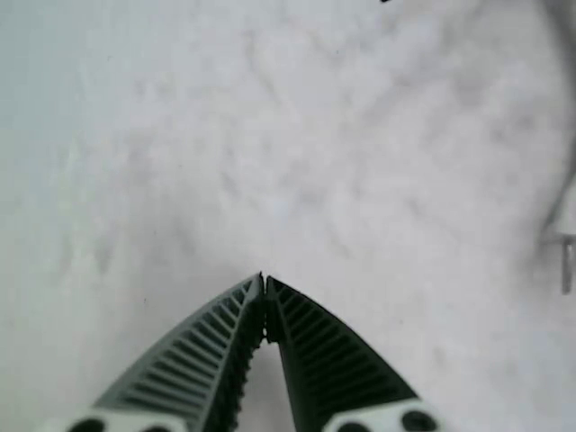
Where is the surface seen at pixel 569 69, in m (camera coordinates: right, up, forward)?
(0.084, 0.041, 0.118)

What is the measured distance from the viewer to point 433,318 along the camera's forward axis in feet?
0.396

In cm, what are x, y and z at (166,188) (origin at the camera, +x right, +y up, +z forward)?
(-4.3, 0.9, 15.7)

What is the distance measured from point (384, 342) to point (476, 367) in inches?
1.00

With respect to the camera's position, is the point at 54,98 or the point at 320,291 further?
the point at 54,98

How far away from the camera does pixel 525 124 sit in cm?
12.0

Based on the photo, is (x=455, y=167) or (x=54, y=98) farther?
(x=54, y=98)

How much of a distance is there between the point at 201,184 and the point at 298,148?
39mm

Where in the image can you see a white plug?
(564, 226)

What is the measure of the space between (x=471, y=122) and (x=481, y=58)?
21 millimetres

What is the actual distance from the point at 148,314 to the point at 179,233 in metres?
0.032

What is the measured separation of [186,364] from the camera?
9.0 centimetres

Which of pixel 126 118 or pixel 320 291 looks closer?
pixel 320 291

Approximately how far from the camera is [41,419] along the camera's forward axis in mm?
161

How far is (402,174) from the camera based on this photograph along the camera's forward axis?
128mm

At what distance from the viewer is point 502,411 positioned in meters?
0.113

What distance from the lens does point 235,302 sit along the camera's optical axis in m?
0.109

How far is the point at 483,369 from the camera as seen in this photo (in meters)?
0.115
